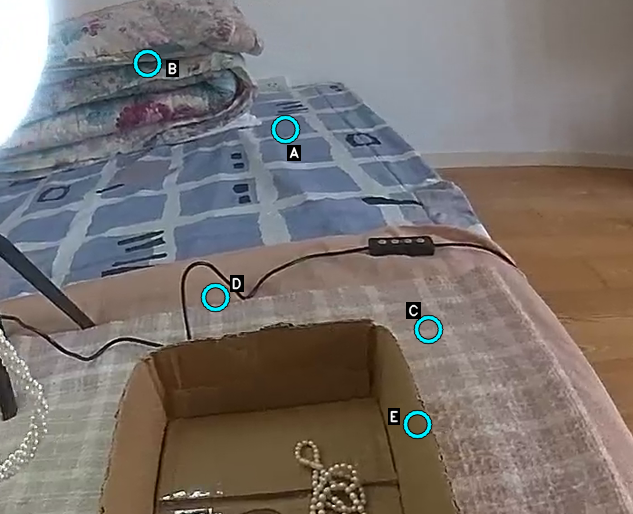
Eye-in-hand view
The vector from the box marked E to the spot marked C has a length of 175 mm.
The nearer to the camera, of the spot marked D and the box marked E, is the box marked E.
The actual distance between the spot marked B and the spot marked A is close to 312 mm.
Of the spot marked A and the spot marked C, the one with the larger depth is the spot marked A.
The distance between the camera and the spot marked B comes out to 1069 mm.
